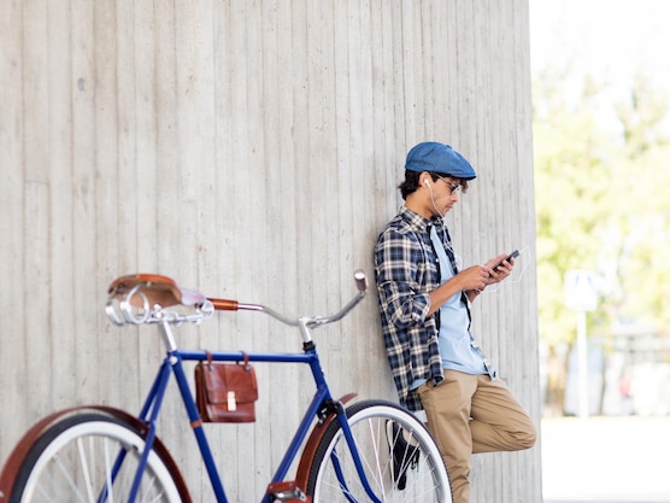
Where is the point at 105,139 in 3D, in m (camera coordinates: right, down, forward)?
(-0.72, -0.35, 5.92)

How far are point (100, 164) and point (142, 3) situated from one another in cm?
63

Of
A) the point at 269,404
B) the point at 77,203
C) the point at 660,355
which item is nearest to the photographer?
the point at 77,203

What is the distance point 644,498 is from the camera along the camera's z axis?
12122 mm

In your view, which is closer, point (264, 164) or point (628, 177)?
point (264, 164)

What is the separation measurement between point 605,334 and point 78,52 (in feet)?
103

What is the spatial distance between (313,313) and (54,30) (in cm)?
184

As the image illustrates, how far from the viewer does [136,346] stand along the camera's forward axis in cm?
602

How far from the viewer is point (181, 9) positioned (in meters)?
6.41

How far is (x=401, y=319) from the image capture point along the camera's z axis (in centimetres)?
718

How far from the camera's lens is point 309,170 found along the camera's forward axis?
23.5 ft

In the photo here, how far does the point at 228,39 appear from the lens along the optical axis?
668 centimetres

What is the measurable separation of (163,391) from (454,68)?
400 centimetres

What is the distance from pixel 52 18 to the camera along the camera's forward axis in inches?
226

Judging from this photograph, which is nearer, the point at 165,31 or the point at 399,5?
the point at 165,31

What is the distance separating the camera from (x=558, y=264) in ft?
110

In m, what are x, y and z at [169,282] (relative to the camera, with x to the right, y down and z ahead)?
(-0.43, 0.08, 4.93)

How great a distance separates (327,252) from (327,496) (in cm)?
95

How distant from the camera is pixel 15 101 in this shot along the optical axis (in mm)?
5537

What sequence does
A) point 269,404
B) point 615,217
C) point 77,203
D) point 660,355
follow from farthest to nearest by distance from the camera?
point 660,355, point 615,217, point 269,404, point 77,203

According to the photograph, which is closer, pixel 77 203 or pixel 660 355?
pixel 77 203

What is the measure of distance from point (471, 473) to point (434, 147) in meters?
1.80

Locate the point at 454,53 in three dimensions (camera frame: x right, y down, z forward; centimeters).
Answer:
(55, -91, 868)
